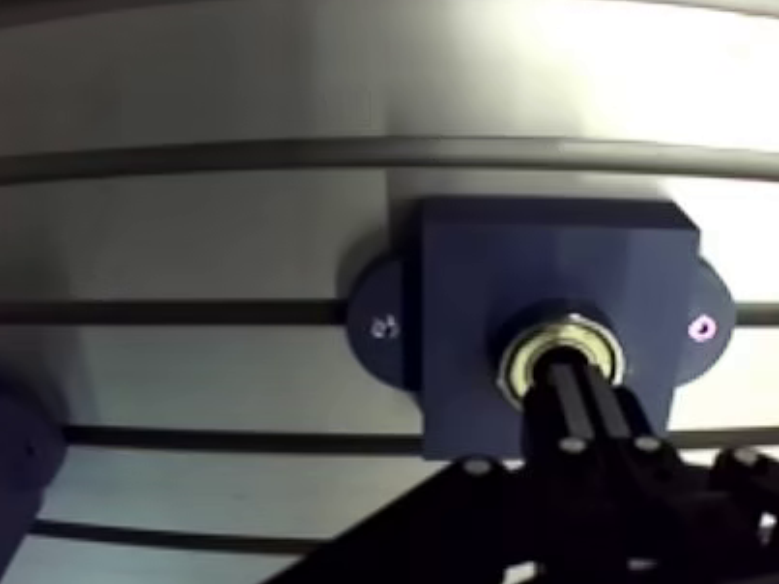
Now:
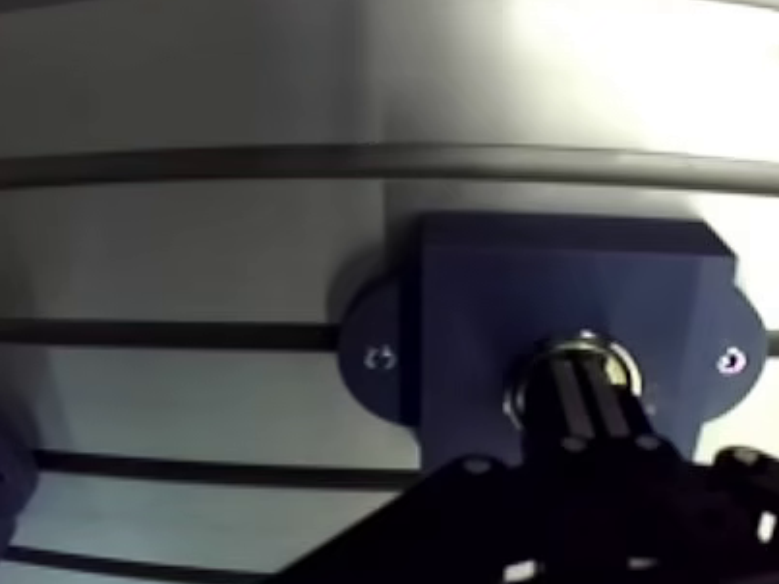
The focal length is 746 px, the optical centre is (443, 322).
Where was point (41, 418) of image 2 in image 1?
[71, 395]
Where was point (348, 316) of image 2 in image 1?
[356, 291]
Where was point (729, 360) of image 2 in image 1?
[701, 327]
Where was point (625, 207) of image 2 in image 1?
[602, 191]
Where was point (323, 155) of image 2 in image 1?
[333, 148]
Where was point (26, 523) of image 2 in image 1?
[52, 496]
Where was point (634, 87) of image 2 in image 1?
[608, 84]
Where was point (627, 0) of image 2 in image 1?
[600, 7]
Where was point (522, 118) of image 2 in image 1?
[510, 113]
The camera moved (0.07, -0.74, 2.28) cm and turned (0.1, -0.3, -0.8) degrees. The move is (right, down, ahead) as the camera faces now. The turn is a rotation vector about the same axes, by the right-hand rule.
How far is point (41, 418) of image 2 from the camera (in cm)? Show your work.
In image 1: (71, 395)
Lens distortion: too large to triangulate
Depth by eye ≈ 21.6 cm
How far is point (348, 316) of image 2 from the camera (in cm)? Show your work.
In image 1: (356, 291)
Lens distortion: small
Without the rotation = (356, 291) rotated by (-0.1, 0.3, 0.8) degrees = (360, 291)
Shift in y = 291 − 316 = -25 px
Pixels from centre = 291 − 322 = -31 px
Depth = (focal length × move down − pixels from centre × move ahead) ÷ shift = (746 × (-0.74) − (-31) × 2.28) ÷ (-25) = (-552.04 − (-70.68)) ÷ (-25) = -481.36 ÷ (-25) = 19.3 cm
